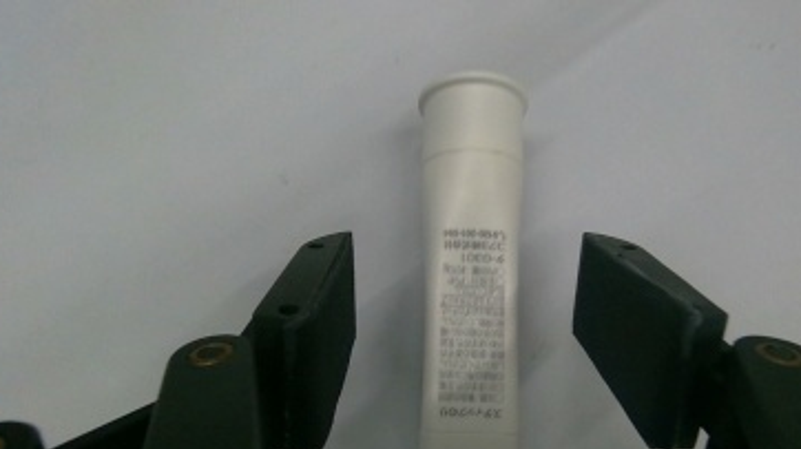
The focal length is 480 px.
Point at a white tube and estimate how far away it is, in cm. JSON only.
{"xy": [472, 105], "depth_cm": 10.7}
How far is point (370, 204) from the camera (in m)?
0.129
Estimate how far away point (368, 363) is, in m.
0.119
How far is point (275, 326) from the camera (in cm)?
7.0
